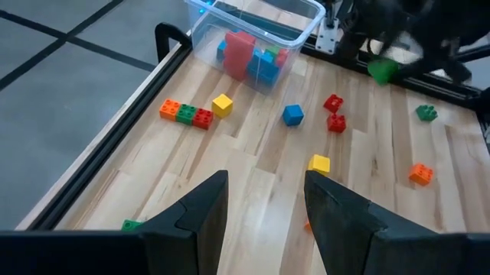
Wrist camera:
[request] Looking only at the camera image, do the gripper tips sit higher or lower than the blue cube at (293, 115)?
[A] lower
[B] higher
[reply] A
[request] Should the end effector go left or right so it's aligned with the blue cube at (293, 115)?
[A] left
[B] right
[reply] B
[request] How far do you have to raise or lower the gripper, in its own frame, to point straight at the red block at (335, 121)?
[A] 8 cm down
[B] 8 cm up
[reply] A
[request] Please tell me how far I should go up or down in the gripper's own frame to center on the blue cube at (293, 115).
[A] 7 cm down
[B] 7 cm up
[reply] A
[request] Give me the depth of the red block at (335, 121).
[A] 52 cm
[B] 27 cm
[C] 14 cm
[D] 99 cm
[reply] A
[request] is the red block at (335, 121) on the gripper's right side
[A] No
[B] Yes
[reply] B
